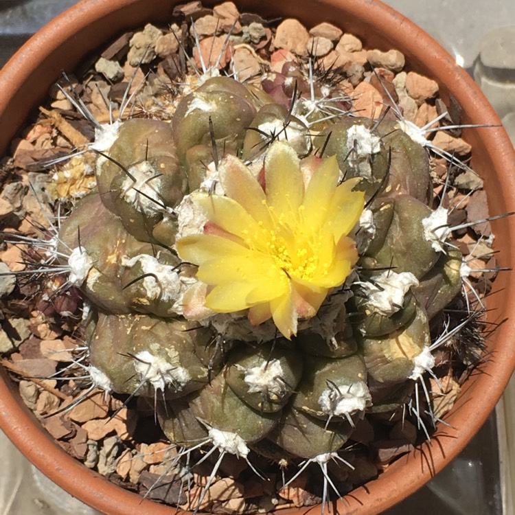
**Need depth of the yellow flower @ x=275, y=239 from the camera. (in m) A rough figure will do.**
0.17 m

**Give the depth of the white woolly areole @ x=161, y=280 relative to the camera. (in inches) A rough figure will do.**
7 in

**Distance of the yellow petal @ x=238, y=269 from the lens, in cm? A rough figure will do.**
17 cm

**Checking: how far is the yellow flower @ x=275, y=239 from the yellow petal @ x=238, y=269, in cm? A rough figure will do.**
1 cm

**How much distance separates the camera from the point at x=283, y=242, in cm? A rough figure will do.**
17 cm

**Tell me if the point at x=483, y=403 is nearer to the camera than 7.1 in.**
nope

